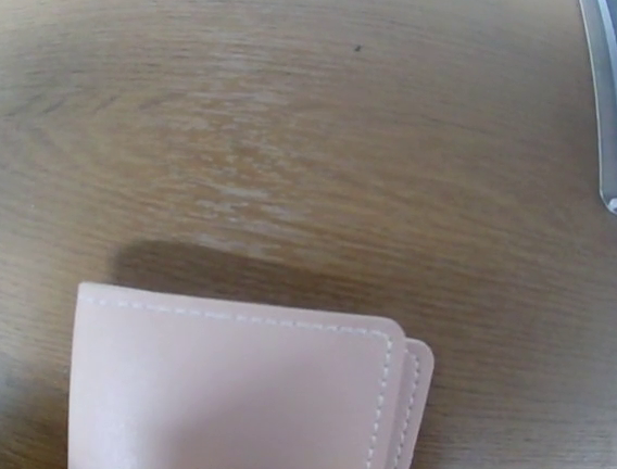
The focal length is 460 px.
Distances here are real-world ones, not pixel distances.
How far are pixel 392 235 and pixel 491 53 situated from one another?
0.056 m

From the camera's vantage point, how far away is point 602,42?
0.103 metres

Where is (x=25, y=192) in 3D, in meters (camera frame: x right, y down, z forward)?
(-0.076, -0.013, 0.107)

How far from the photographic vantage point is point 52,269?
0.343 ft

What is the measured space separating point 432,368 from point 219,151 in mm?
70

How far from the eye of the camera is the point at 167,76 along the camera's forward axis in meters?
0.107

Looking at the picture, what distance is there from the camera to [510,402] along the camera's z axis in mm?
98

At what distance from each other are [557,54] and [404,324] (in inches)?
3.40

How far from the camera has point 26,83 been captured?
10.9 cm

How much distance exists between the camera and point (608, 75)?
0.333 ft

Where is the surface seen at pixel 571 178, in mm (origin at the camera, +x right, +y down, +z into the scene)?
(68, -16, 102)

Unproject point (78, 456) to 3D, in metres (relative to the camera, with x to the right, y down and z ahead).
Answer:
(-0.055, 0.053, 0.091)

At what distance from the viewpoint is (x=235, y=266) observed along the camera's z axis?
0.338 ft

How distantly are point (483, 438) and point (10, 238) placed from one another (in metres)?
0.135

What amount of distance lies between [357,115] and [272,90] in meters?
0.021

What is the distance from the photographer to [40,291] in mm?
104

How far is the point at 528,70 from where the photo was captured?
0.342 feet
